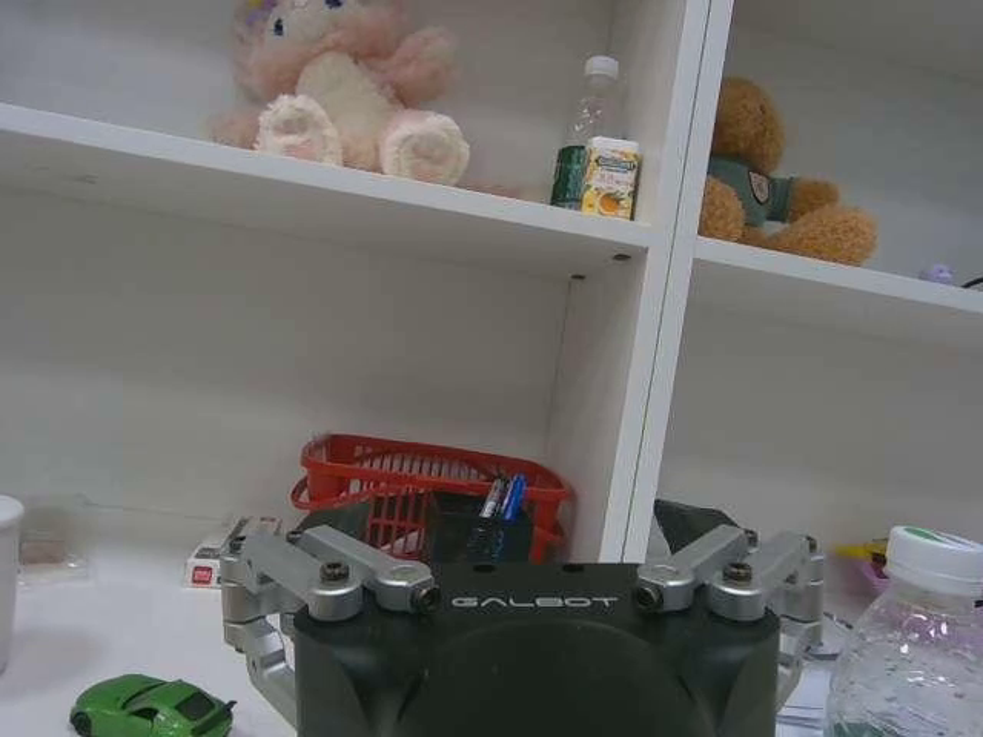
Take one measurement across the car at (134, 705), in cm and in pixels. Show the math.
Actual span ≈ 7.8 cm
Opposite edges: (74, 705), (234, 705)
Apparent span = 234 − 74 = 160 px
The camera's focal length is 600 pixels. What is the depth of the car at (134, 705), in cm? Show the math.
Depth = focal length × actual span / apparent span = 600 × 7.8 / 160 = 29.2 cm
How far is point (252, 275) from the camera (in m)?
0.665
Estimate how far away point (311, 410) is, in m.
0.678
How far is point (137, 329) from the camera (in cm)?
65.3
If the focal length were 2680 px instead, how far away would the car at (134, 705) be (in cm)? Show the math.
Depth = focal length × actual span / apparent span = 2680 × 7.8 / 160 = 130.7 cm
